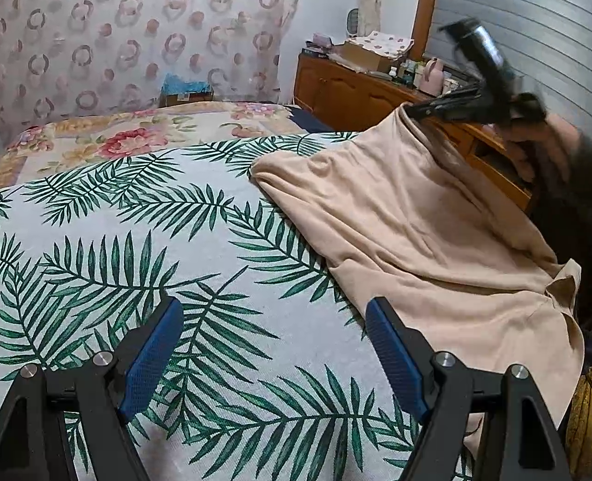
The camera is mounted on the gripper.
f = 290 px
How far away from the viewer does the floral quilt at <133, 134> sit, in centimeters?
Approx. 90.7 cm
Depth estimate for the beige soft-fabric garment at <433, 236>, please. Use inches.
Approx. 9.9 in
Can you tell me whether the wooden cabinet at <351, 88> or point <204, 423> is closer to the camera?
Point <204, 423>
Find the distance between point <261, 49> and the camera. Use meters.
Approx. 1.716 m
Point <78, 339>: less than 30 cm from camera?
Yes
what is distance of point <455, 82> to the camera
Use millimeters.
Approx. 1255 mm
